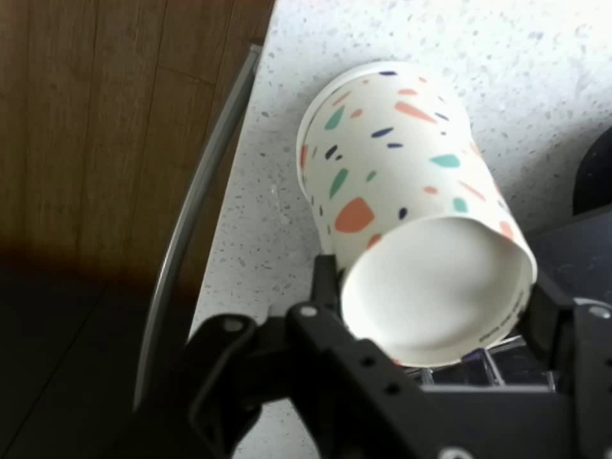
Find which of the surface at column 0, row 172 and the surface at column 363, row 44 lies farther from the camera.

surface at column 0, row 172

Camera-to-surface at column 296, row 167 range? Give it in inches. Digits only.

9.6

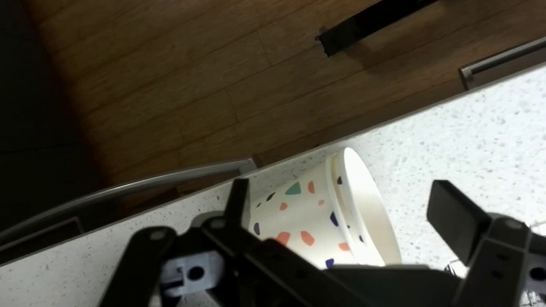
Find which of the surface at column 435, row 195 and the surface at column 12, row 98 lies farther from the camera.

surface at column 12, row 98

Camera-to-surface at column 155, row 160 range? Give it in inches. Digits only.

53.2

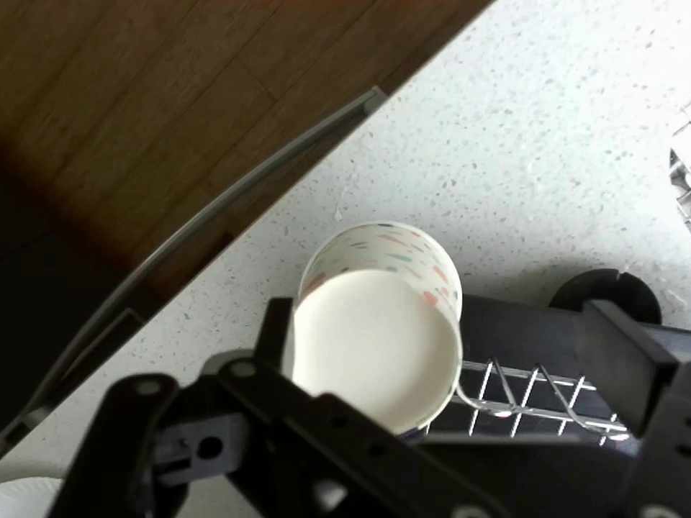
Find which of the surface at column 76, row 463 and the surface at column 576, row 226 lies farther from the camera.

surface at column 576, row 226

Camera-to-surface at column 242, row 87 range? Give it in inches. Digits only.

49.5

